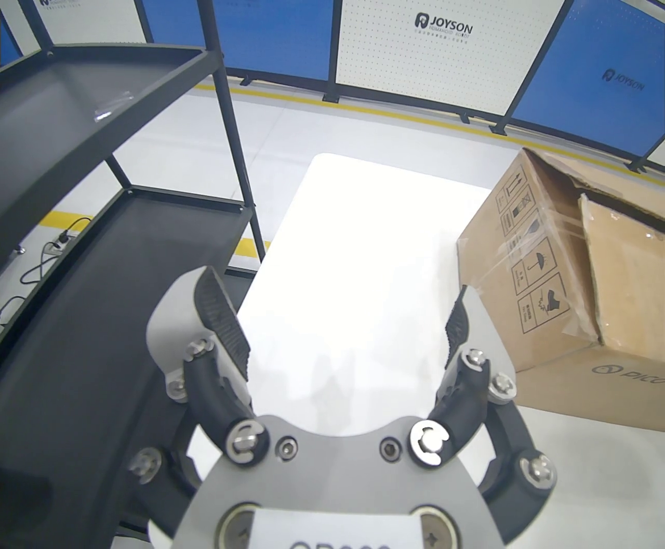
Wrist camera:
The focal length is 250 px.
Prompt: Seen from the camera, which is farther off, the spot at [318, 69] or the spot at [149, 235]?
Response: My answer is the spot at [318, 69].

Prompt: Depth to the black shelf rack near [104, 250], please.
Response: Roughly 54.6 centimetres.

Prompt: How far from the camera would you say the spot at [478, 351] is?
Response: Somewhere near 8.6 centimetres.

